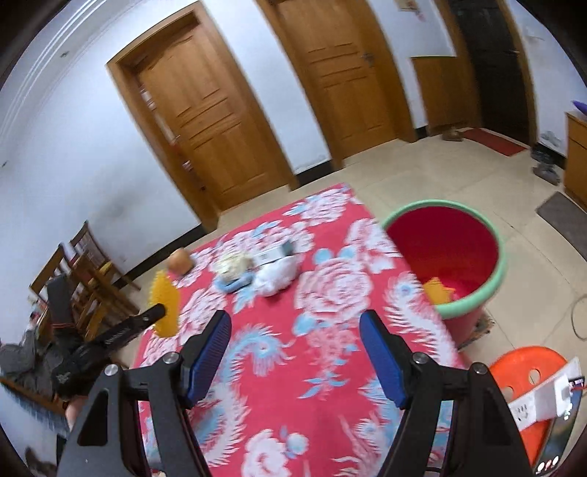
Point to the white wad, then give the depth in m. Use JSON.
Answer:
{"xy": [275, 277], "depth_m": 0.334}

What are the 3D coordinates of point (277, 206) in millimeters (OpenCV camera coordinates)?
(-141, -414, 1875)

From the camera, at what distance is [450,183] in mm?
1195

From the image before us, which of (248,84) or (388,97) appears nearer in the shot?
(248,84)

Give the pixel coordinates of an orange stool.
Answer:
[528,363]

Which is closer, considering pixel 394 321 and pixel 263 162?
pixel 394 321

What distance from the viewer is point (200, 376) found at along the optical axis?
7.2 centimetres

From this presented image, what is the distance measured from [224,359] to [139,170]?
6.584 feet

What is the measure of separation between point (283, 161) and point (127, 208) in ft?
5.166

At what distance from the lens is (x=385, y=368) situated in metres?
0.077

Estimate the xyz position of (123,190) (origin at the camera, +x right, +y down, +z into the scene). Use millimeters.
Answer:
(-1611, -601, 1600)

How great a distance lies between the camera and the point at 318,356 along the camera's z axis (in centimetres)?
25.0

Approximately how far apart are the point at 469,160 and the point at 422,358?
6.544 ft

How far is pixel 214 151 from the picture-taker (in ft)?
6.230

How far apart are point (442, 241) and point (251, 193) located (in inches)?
79.55

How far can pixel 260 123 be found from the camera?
62.67 inches

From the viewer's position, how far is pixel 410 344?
0.213 m

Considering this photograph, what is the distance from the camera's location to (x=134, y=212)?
1.758 metres

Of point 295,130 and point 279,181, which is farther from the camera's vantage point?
point 279,181
